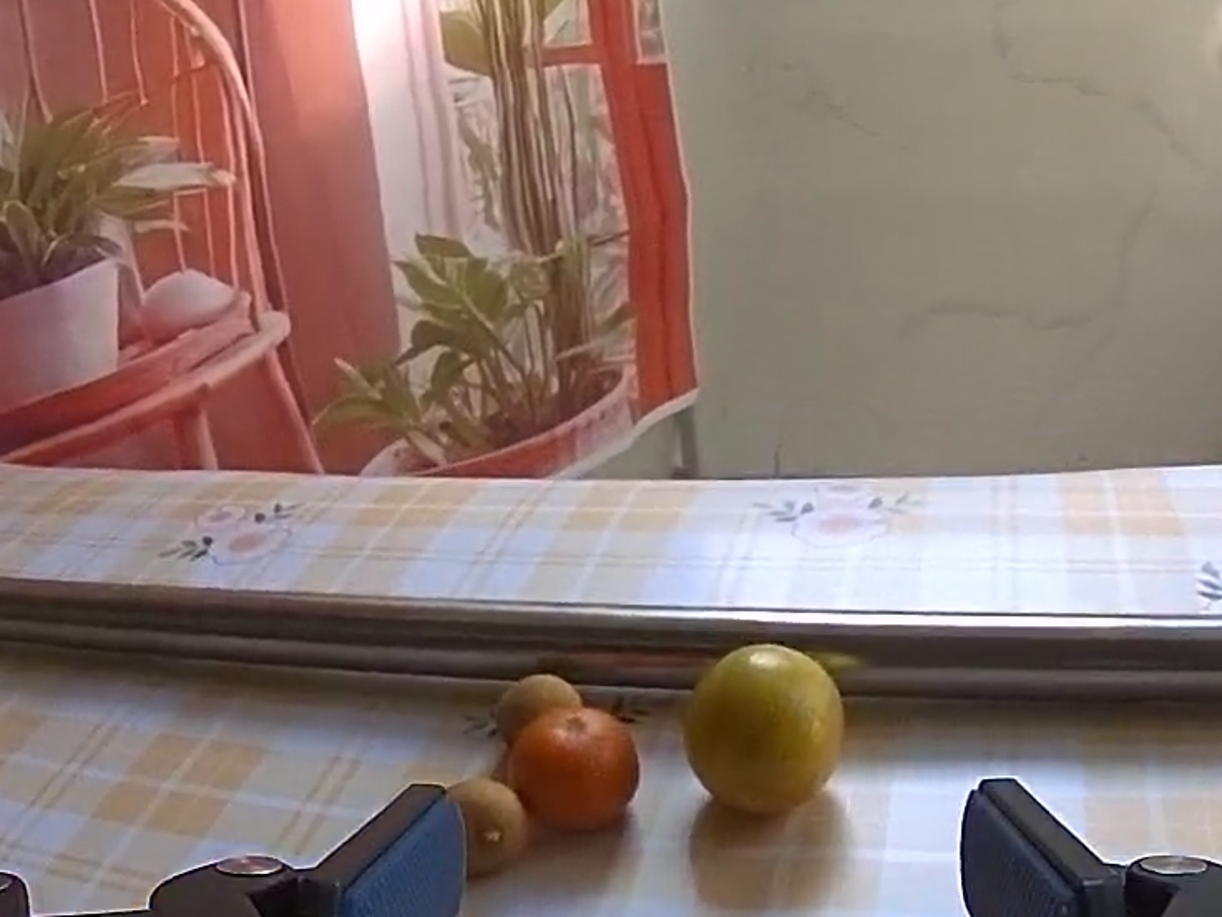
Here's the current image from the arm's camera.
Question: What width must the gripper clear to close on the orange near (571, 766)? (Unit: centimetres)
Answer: 3.7 centimetres

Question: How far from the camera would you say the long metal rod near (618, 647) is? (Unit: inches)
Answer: 15.7 inches

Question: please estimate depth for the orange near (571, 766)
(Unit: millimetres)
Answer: 341 millimetres

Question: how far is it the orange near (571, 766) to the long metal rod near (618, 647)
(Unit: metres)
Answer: 0.065 metres

